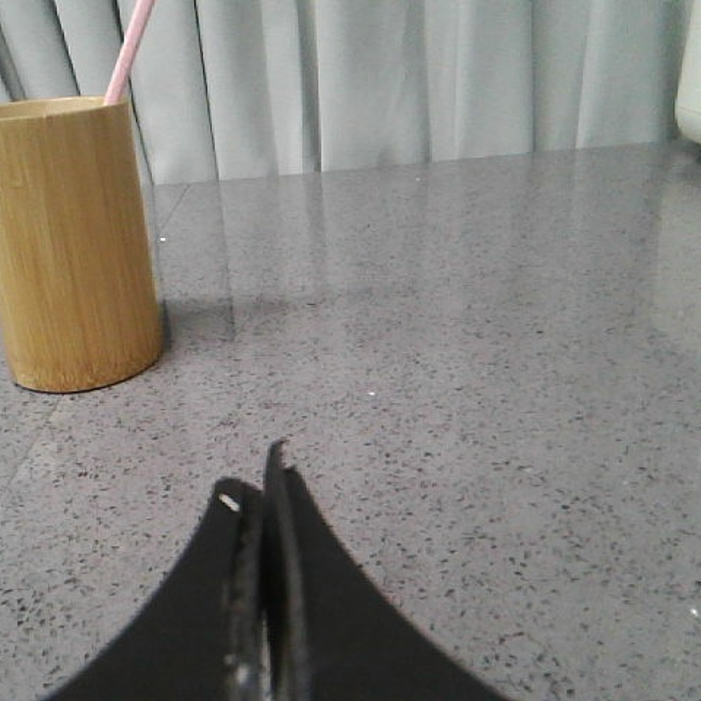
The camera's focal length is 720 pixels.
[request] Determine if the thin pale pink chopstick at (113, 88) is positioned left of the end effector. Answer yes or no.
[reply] Yes.
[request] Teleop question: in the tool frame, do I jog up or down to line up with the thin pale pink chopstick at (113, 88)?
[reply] Up.
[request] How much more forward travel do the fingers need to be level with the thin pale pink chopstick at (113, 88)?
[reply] Approximately 250 millimetres.
